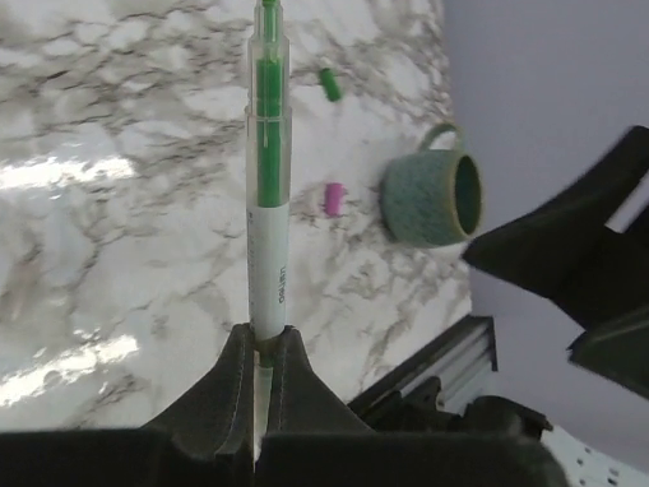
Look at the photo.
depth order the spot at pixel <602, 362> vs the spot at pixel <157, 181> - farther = the spot at pixel <157, 181>
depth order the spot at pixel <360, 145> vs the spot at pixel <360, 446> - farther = the spot at pixel <360, 145>
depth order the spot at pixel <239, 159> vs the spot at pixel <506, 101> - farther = the spot at pixel <506, 101>
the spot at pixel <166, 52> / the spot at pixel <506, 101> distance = 0.56 m
